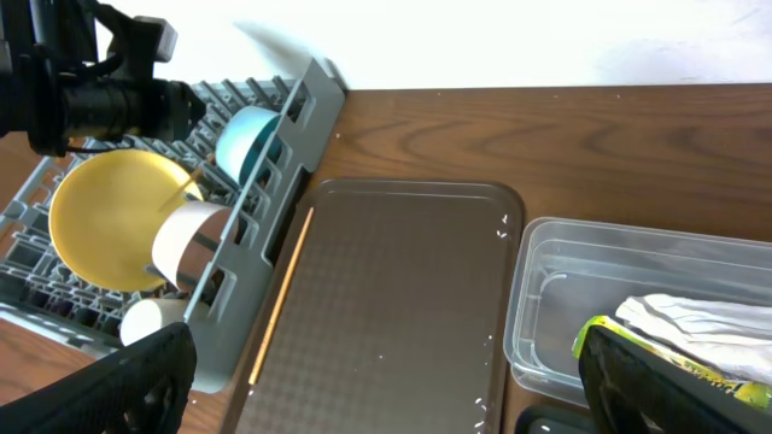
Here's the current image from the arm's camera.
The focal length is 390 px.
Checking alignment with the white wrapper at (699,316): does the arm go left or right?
right
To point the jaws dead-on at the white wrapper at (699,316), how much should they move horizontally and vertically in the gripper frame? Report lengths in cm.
right 27.1cm, then down 14.7cm
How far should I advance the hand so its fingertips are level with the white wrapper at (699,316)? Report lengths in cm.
19.8cm
